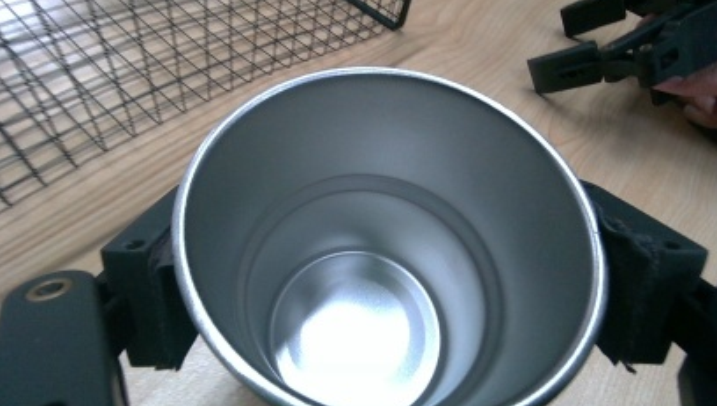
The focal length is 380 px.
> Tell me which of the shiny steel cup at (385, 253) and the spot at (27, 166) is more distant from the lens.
the spot at (27, 166)
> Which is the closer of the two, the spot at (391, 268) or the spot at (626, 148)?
the spot at (391, 268)
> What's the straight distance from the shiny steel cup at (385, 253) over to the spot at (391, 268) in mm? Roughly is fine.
approximately 5 millimeters
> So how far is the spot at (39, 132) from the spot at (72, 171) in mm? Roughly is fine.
approximately 30 millimeters
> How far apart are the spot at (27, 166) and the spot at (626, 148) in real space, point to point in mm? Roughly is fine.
approximately 317 millimeters
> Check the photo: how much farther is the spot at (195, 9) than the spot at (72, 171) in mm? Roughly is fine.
approximately 81 millimeters
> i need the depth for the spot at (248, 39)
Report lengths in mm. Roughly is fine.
approximately 236 millimeters
